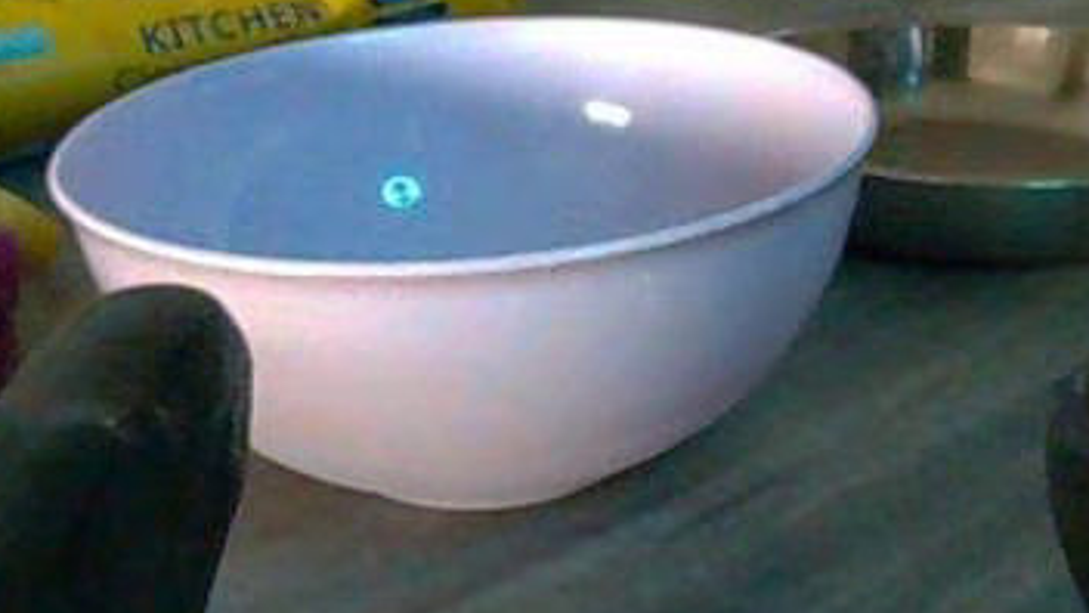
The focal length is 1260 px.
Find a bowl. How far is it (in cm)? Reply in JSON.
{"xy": [443, 224], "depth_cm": 28.0}
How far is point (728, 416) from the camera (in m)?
0.241
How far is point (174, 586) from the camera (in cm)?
8.3
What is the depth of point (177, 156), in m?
0.241
